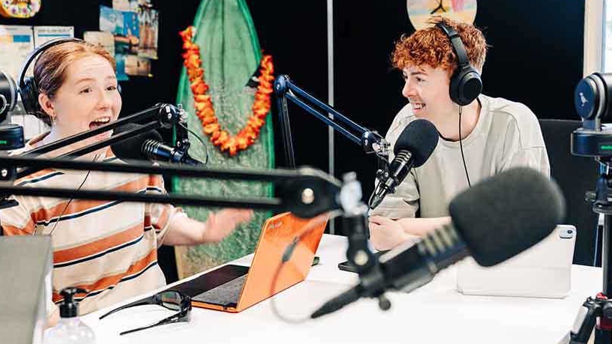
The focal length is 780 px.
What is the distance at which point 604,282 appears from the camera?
1944mm

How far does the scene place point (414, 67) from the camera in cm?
274

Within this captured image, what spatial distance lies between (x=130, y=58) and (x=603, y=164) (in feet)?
8.70

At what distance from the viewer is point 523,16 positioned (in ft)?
13.2

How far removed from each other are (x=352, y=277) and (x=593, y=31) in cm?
234

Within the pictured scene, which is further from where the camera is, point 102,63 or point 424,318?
point 102,63

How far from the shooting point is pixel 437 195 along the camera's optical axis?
2811 millimetres

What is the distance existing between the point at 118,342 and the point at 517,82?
9.62 feet

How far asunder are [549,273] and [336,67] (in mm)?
2854

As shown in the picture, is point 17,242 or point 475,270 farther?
point 475,270

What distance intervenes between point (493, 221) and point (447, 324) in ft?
4.05

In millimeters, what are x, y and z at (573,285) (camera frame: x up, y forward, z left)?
(-321, 2165, -756)

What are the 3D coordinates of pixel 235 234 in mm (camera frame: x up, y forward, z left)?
(-354, 4469, 400)

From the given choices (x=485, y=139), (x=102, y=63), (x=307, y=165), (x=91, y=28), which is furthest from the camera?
(x=307, y=165)

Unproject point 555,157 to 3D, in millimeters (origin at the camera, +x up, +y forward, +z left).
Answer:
(52, 2662, -866)

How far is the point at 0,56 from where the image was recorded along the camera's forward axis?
10.7ft

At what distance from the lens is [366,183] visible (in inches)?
185

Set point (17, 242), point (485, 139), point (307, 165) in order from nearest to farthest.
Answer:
1. point (17, 242)
2. point (485, 139)
3. point (307, 165)

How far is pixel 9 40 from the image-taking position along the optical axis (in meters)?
3.31

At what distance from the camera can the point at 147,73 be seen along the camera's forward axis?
4.05 metres

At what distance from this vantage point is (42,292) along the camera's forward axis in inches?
38.3

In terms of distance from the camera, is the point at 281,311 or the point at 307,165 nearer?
the point at 281,311

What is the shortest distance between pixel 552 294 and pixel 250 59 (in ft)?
9.10
